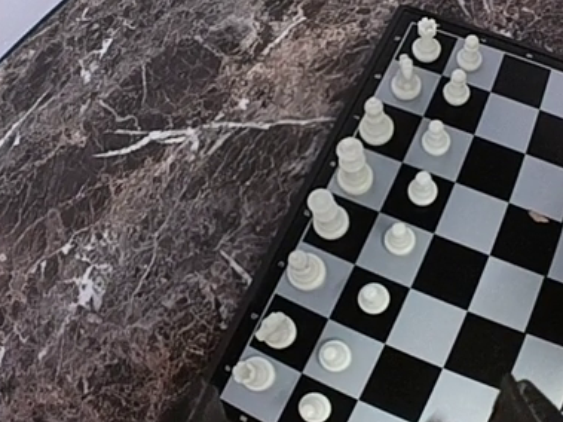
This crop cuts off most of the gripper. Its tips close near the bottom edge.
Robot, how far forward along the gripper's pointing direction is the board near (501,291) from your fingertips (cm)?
13.1
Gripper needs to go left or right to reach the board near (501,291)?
right
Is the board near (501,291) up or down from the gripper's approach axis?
down
